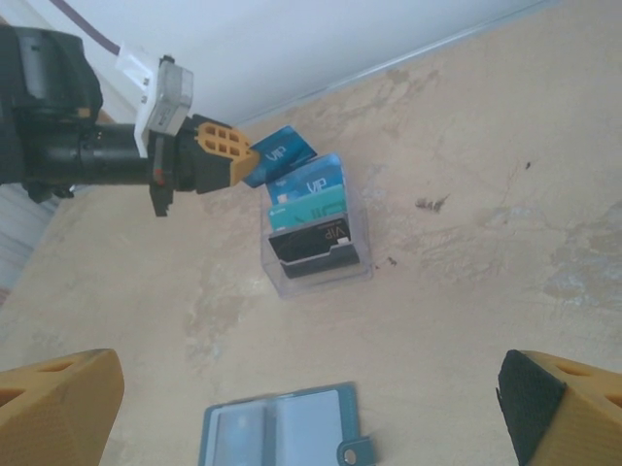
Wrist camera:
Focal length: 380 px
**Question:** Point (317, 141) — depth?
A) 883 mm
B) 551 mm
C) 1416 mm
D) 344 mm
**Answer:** B

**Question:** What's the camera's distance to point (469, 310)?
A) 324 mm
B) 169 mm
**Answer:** A

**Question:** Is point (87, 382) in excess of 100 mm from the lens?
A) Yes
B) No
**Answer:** B

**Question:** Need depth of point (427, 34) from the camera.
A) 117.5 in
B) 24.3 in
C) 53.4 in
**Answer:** B

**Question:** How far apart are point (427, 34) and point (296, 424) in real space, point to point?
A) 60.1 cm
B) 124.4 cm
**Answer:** A

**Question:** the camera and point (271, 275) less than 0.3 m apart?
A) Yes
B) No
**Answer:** B

